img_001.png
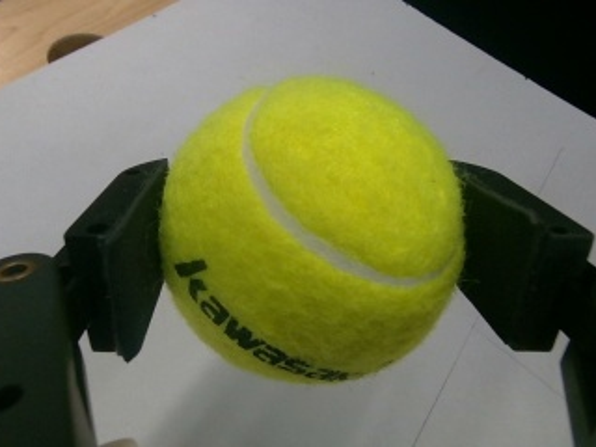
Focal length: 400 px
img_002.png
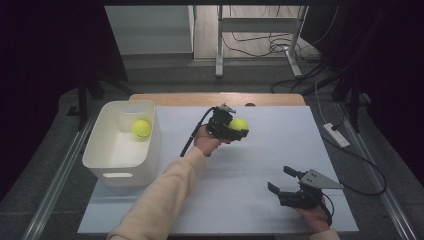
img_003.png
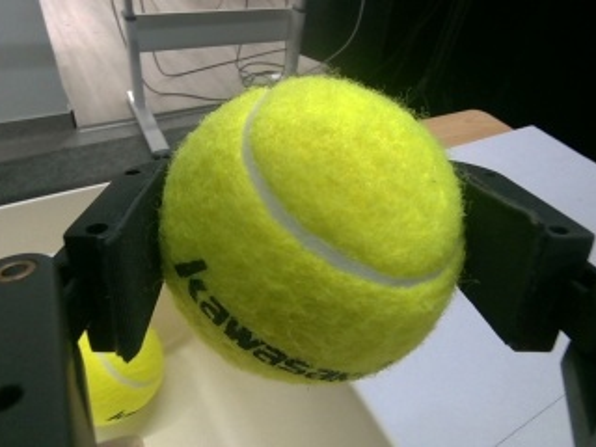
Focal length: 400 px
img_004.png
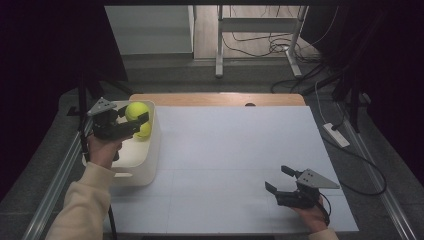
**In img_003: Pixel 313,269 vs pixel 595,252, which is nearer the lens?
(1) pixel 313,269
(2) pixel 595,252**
(1) pixel 313,269

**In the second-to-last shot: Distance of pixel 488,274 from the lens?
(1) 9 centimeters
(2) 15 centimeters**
(1) 9 centimeters

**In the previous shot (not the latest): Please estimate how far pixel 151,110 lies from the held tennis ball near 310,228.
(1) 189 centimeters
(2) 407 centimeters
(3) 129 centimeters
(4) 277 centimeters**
(1) 189 centimeters

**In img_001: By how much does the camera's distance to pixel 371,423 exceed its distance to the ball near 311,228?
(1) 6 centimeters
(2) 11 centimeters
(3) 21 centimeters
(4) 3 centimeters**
(2) 11 centimeters

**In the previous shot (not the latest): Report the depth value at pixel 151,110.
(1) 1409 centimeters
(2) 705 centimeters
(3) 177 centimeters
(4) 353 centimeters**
(3) 177 centimeters

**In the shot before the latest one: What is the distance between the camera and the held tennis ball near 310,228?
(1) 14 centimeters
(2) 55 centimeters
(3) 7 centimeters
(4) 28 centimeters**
(3) 7 centimeters

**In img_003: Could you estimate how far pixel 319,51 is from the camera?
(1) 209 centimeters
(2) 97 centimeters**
(1) 209 centimeters

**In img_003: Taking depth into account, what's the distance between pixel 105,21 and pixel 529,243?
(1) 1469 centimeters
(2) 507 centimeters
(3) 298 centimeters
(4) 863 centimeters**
(3) 298 centimeters

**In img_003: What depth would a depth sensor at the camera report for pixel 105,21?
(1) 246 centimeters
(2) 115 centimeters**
(1) 246 centimeters

